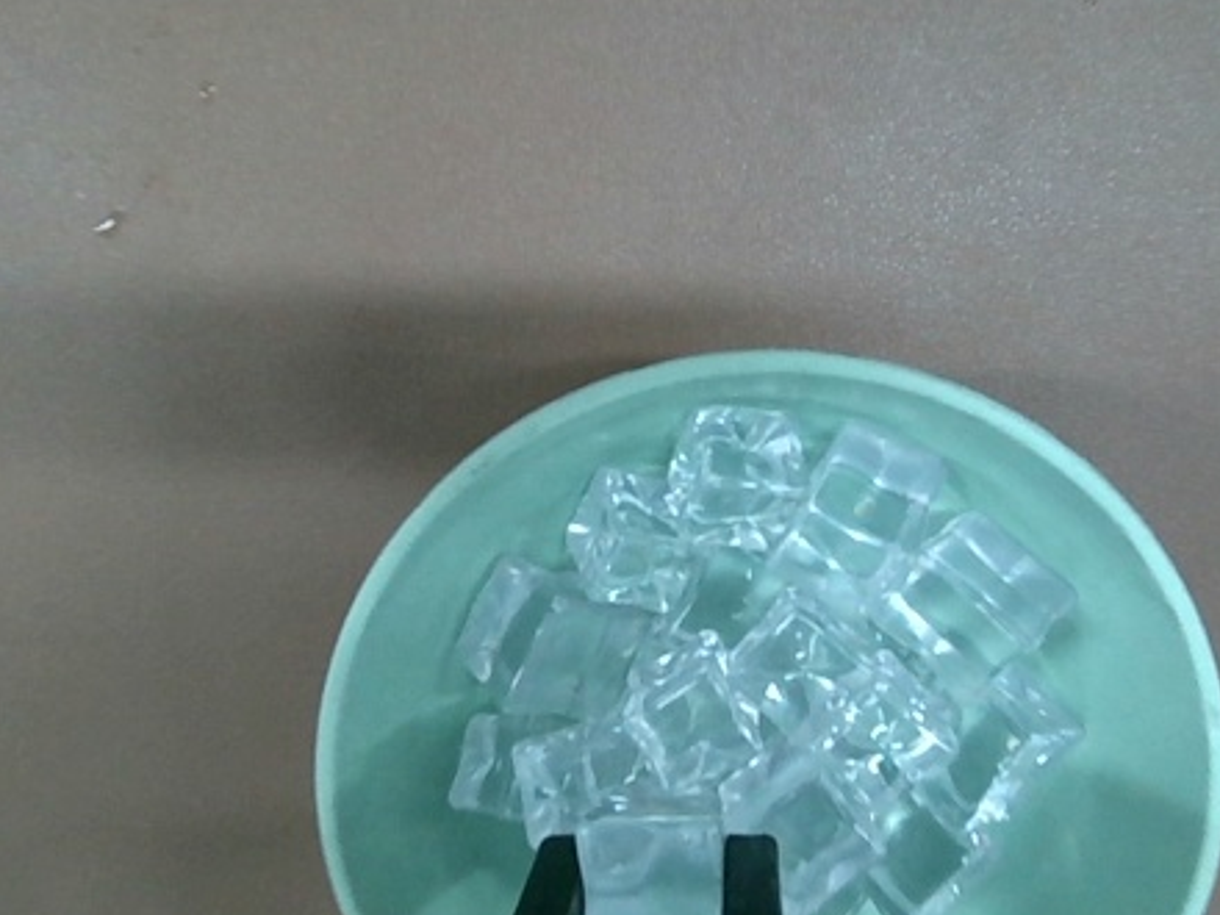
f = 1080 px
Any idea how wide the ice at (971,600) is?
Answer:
About 2.4 cm, judging by the image.
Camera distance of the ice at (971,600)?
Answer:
Estimated at 17.6 cm.
